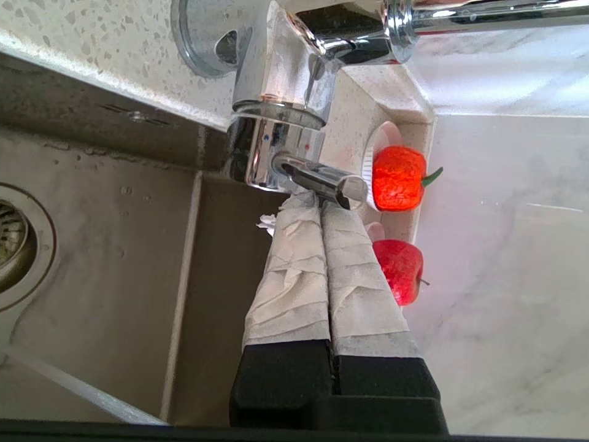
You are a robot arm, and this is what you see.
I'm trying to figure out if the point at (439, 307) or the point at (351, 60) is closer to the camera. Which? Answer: the point at (351, 60)
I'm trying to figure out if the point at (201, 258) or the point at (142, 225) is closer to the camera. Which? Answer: the point at (142, 225)
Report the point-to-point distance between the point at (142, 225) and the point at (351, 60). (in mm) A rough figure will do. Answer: about 335 millimetres
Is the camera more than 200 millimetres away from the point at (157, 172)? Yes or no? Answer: yes
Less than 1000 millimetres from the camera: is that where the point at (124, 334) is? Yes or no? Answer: yes
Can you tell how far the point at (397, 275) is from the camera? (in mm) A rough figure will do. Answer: about 458 millimetres
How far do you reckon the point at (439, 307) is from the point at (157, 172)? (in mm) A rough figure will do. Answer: about 383 millimetres
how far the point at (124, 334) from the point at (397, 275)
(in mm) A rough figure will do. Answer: about 315 millimetres
